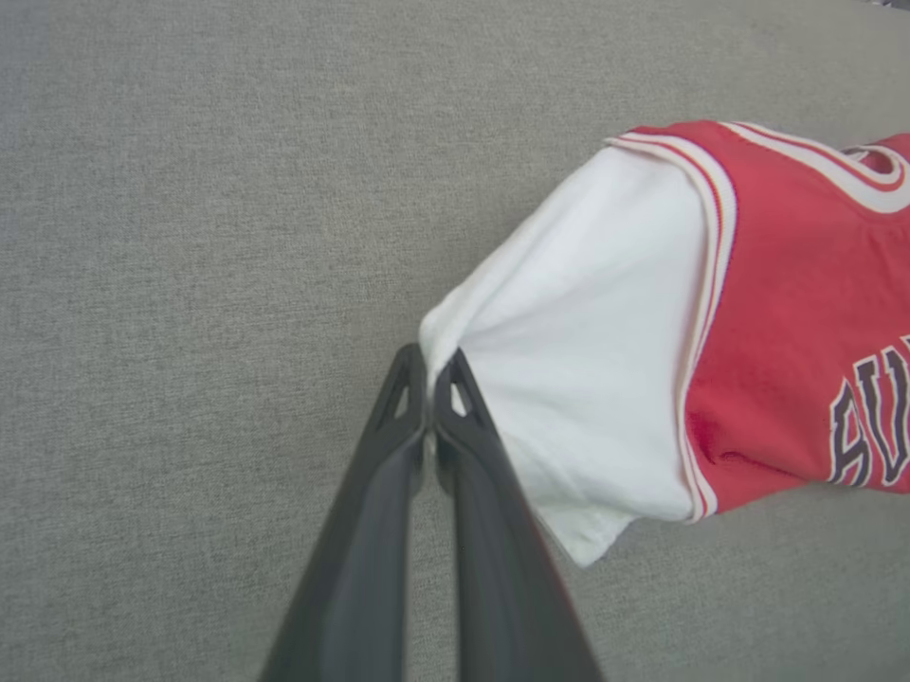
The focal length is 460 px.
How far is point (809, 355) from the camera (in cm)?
19.0
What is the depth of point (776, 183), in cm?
18.2
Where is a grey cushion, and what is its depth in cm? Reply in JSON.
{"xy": [157, 200], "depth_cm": 20.2}
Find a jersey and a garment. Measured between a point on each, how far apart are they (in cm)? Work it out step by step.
Jersey: at (852, 358), depth ≈ 19.6 cm
Garment: at (735, 325), depth ≈ 18.4 cm
Gap in the image plane ≈ 6.5 cm
Depth gap = 19.6 − 18.4 = 1.2 cm
Total distance = √(gap in the image plane² + depth gap²) = √(6.5² + 1.2²) = 6.6 cm
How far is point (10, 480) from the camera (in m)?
0.164
